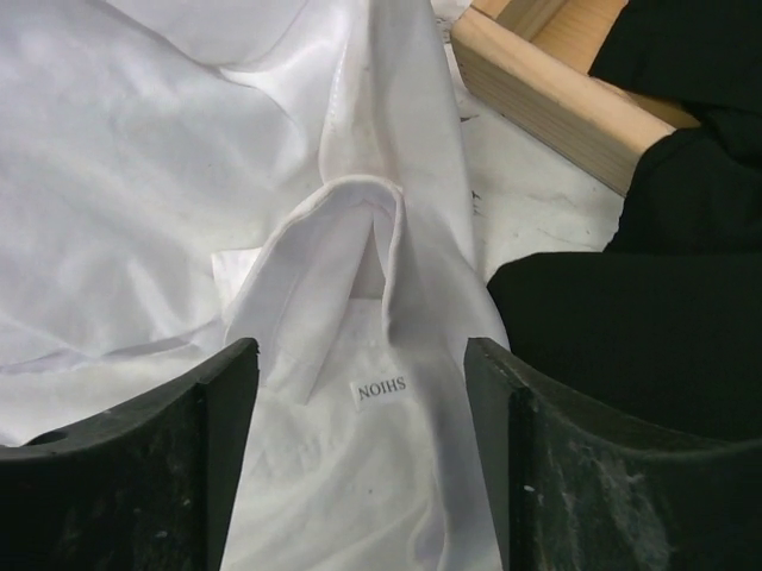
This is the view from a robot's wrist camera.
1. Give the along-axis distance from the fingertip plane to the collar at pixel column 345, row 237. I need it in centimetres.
About 7.3 cm.
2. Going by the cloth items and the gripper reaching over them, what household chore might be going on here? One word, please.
Laundry
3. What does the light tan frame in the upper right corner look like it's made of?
It looks like it's made of pale, unfinished wood.
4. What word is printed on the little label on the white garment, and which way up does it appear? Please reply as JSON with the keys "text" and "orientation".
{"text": "SHION", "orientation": "upside down"}
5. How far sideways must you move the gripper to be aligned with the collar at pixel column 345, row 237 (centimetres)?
Left 0.9 cm.
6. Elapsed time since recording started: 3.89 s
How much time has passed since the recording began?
3.89 s
